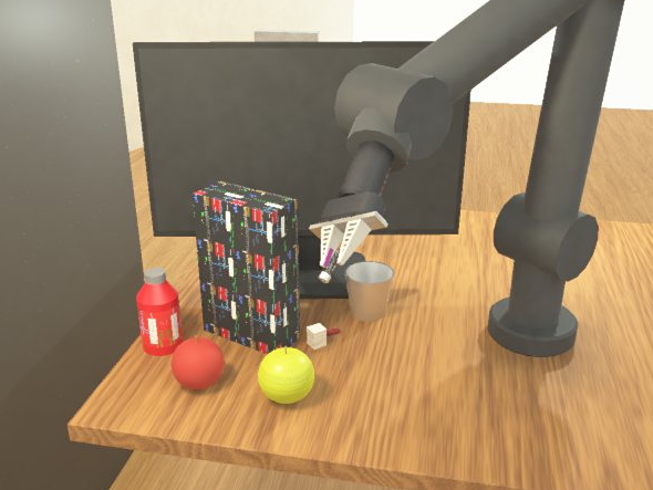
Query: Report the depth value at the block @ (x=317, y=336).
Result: 41.2 in.
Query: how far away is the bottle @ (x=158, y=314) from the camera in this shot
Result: 39.6 in.
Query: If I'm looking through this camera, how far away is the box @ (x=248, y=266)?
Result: 39.1 in.
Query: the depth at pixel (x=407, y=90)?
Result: 31.5 in.
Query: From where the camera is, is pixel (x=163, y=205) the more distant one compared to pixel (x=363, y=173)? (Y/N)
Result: Y.
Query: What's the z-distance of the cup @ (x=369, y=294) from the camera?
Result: 43.2 in.
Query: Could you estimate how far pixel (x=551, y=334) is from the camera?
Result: 40.5 in.
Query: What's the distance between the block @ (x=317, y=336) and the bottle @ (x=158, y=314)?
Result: 9.2 in.
